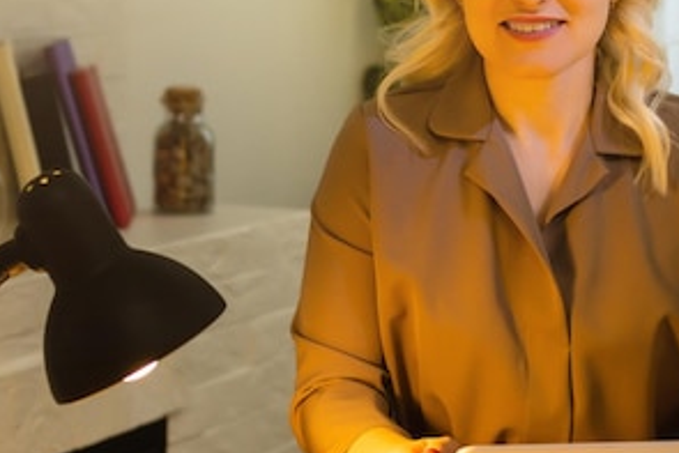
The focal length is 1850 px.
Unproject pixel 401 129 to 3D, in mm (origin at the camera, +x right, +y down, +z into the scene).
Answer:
(68, -106, 2029)

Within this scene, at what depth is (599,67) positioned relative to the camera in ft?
6.74

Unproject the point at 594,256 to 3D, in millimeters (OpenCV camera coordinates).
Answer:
(269, 32, 1938)

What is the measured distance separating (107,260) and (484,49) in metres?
0.65

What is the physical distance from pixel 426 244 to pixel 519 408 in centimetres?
20

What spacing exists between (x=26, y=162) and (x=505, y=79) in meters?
1.12

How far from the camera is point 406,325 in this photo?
6.50 feet

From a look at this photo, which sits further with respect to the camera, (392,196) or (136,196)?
(136,196)

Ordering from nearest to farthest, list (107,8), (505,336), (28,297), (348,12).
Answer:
1. (505,336)
2. (28,297)
3. (107,8)
4. (348,12)

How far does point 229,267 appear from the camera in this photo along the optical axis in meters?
2.99

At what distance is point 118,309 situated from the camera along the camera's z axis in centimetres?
144

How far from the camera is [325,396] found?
1942mm

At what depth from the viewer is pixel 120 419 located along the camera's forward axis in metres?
2.83

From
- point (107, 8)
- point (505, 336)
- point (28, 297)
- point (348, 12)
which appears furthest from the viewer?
point (348, 12)

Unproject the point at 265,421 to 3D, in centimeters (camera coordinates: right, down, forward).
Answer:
(-12, 33, 317)

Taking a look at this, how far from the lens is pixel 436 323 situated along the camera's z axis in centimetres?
194

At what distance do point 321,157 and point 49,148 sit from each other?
94 cm

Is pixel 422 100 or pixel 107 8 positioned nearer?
pixel 422 100

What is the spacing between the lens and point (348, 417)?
6.24 feet

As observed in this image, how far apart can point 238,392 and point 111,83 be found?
57 cm

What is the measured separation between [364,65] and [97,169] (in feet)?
3.26

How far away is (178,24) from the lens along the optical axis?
334 centimetres

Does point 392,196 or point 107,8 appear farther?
point 107,8
